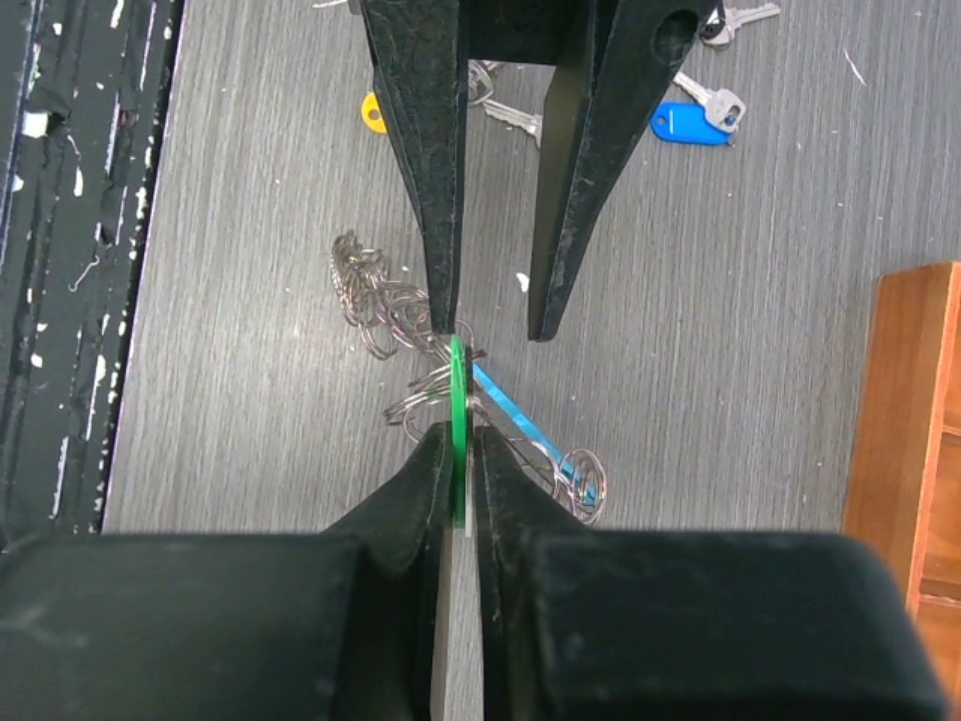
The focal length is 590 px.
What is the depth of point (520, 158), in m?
0.317
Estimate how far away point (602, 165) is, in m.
0.127
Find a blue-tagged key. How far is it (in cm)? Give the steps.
Pixel: (679, 120)
Opposite edges: (690, 143), (693, 104)
Size in the image = sqrt((693 - 690)^2 + (143 - 104)^2) = 39 px
True size ≈ 2.2 cm
Distance = focal length * true size / size in the image = 590 * 2.2 / 39 = 33.3 cm
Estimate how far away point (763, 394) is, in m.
0.334
